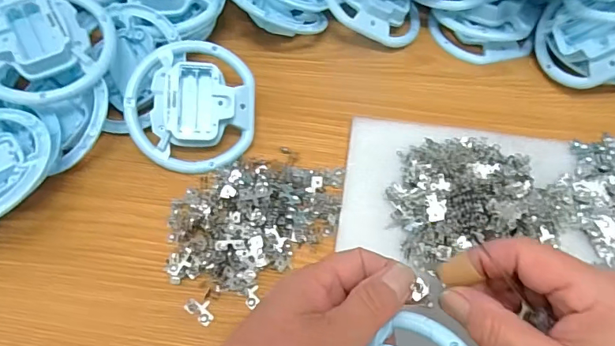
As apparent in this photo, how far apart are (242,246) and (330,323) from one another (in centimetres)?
11.7

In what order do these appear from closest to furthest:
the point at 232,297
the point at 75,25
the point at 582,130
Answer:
the point at 232,297 → the point at 75,25 → the point at 582,130

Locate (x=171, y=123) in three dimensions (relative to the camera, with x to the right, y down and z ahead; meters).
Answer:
(-0.102, -0.037, 0.342)

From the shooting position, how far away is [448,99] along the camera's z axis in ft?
1.36

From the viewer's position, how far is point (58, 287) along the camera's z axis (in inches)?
12.13

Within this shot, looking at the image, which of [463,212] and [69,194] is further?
[69,194]

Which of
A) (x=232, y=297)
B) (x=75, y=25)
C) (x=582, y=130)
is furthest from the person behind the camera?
(x=582, y=130)

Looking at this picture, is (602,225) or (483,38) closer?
(602,225)

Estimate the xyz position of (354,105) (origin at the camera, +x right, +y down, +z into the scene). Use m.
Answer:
(0.042, -0.060, 0.407)

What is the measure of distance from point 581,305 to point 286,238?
186mm

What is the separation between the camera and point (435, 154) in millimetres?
359

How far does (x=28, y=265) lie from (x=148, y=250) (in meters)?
0.08

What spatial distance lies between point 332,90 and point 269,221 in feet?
0.48

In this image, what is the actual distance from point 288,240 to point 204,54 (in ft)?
0.55

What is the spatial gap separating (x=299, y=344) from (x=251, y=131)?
20.2cm

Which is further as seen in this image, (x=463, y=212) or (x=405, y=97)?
(x=405, y=97)

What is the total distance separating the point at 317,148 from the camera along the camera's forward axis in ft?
1.24

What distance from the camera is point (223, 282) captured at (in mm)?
310

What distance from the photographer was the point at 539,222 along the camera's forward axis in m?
0.32

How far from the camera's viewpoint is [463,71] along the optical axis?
0.43m

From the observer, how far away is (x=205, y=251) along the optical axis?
1.042 ft

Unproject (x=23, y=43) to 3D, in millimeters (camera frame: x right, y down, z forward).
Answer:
(-210, -96, 335)

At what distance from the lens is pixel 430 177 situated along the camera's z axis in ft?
1.11
